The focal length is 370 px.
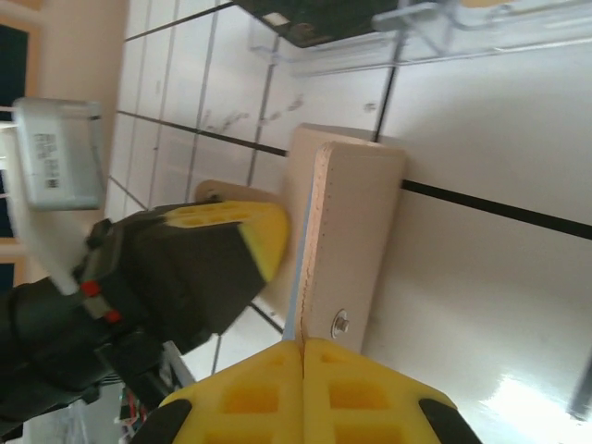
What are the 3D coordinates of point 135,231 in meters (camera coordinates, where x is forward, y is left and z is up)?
(0.174, 0.077, -0.003)

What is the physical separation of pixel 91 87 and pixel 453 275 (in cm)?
60.6

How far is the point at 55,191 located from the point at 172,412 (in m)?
0.112

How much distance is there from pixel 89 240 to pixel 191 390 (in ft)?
0.478

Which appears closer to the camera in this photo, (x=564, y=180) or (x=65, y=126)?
(x=564, y=180)

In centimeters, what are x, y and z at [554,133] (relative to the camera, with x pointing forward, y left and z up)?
(11.1, -8.0, 2.8)

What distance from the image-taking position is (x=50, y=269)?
14.4 cm

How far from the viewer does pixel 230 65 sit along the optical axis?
0.904ft

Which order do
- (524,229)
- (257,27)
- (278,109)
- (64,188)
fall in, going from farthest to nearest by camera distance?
(257,27) > (278,109) > (64,188) > (524,229)

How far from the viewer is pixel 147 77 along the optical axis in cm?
43.7

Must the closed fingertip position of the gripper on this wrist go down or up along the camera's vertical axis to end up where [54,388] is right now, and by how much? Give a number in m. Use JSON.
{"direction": "down", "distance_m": 0.036}

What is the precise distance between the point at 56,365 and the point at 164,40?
0.359m

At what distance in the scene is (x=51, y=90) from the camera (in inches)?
20.93

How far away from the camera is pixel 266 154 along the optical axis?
9.15 inches

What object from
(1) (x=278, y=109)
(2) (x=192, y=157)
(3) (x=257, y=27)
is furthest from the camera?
(2) (x=192, y=157)

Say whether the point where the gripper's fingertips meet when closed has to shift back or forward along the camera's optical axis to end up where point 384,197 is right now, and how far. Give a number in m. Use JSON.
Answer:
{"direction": "forward", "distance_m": 0.037}

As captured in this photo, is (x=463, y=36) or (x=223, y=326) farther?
(x=223, y=326)

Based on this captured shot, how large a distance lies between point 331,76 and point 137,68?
0.385 meters

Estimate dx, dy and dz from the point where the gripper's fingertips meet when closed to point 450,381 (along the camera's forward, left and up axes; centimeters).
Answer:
(4.0, -5.5, -2.3)

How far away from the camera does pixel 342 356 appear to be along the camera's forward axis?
3.14 inches

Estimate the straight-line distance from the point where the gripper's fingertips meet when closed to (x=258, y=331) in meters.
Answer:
0.147

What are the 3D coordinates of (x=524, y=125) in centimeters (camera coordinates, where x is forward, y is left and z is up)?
(11.8, -7.5, 3.3)

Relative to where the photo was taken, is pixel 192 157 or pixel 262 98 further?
pixel 192 157

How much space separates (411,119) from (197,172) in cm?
21.1

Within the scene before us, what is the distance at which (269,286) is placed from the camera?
221mm

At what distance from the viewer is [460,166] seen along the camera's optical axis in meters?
0.134

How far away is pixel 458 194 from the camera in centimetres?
13.5
